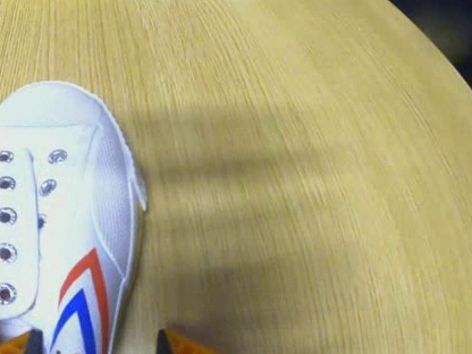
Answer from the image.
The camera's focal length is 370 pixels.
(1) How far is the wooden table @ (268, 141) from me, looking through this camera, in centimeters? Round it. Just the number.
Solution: 23
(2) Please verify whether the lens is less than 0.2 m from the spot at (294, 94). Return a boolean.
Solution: False
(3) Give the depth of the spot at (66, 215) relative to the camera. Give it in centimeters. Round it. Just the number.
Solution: 13
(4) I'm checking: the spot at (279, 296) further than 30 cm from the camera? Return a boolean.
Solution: False
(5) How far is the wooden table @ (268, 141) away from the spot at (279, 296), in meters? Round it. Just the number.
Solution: 0.11
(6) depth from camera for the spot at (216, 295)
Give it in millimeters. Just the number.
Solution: 179
